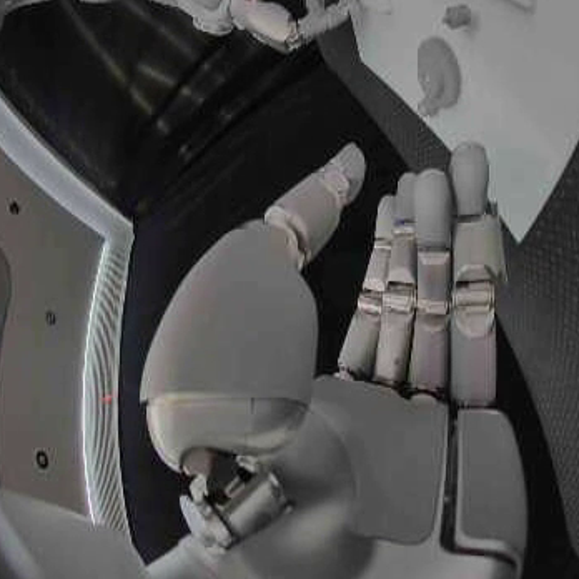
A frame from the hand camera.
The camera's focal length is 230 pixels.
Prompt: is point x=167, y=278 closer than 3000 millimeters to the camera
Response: yes

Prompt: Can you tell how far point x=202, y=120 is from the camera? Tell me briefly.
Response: Roughly 1279 millimeters.

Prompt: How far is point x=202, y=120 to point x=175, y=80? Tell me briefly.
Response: Just about 291 millimeters.

